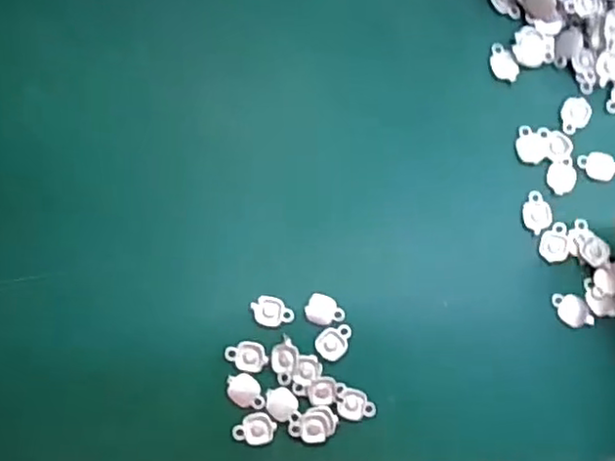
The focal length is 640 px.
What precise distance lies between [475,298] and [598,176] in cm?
6.2

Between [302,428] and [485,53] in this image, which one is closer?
[302,428]

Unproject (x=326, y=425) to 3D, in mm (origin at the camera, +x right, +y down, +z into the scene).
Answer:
(6, 64, 211)

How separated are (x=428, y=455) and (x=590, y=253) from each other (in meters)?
0.09

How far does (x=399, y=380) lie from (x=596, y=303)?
7.3 centimetres

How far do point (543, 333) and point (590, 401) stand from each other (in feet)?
0.09

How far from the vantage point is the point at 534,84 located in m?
0.23

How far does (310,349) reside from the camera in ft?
0.71

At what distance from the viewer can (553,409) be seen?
217 millimetres

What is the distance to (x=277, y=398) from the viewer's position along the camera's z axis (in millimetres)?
213

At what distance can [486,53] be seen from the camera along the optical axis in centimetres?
23.3

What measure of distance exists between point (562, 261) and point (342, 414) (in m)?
0.09

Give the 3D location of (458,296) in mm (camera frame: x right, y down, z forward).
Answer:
(53, 23, 222)

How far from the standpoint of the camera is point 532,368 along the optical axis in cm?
21.9

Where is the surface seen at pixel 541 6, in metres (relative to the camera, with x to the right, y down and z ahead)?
(0.084, -0.080, 0.229)

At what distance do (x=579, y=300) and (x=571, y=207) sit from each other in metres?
0.03

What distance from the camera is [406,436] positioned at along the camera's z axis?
21.5 centimetres

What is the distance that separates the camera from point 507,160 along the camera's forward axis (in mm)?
229

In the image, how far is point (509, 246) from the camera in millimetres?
224

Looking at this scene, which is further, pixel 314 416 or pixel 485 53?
pixel 485 53
